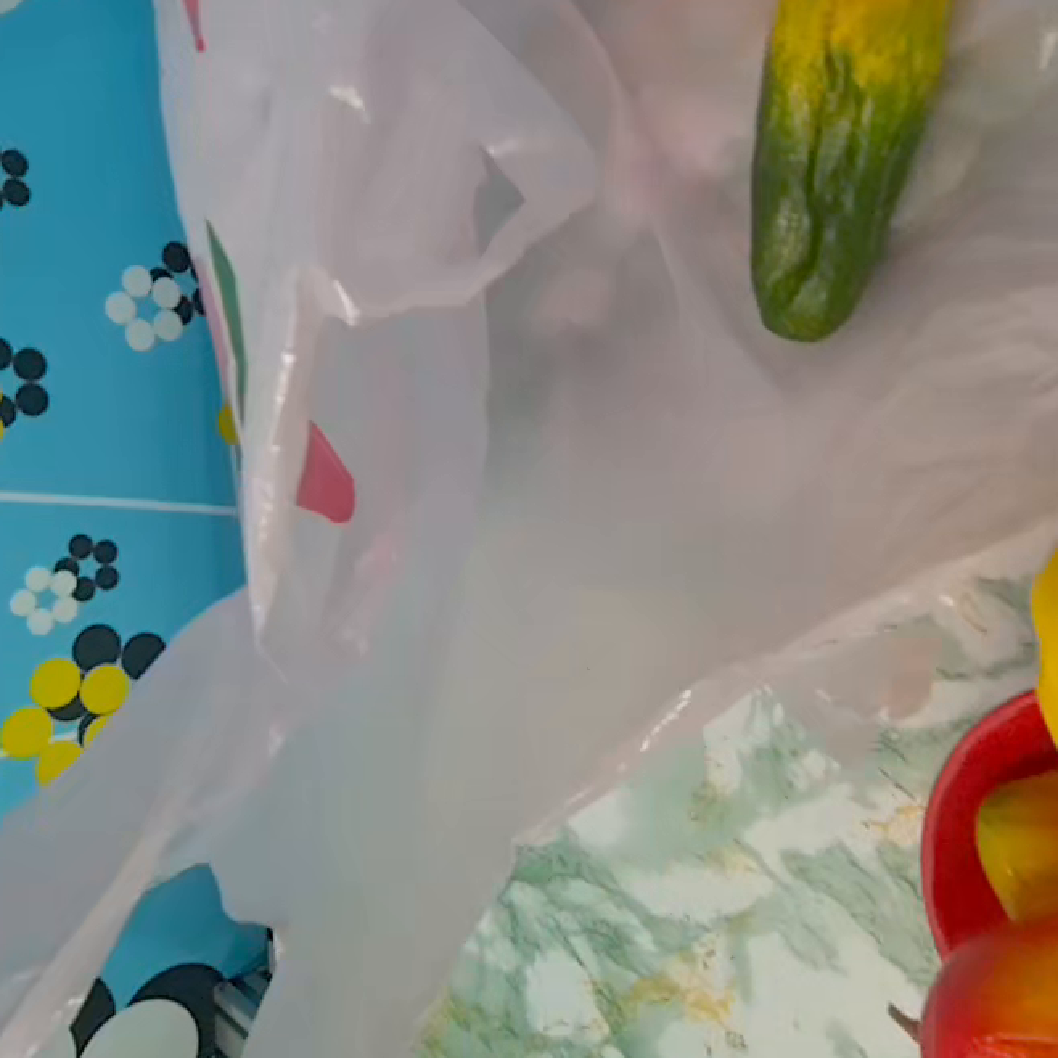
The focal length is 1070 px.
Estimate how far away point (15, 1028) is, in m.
0.192
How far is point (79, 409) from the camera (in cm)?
62.1
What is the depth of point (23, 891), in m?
0.206
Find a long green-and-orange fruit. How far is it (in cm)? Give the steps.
Pixel: (856, 55)
Edge pixels: (772, 30), (939, 73)
Apparent span = √((939 - 772)² + (73 - 30)²) = 172 px
Physical span ≈ 4.2 cm
Distance = focal length × physical span / apparent span = 1070 × 4.2 / 172 = 26.1 cm
